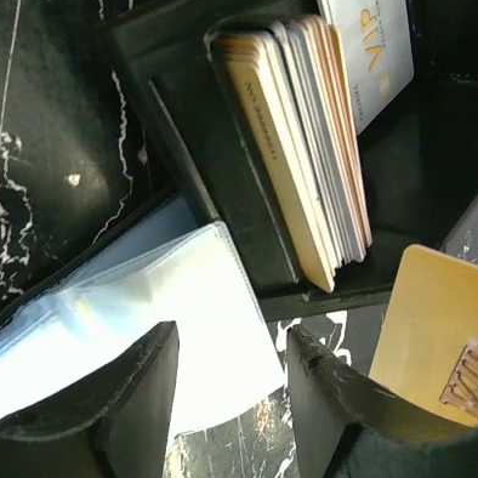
camera-to-white VIP card @ (364,6) distance:
20.6 cm
tool tip to the gold credit card @ (472,340):
6.9 cm
the white VIP card @ (364,6) lateral displacement from the jaws:
right 5.8 cm
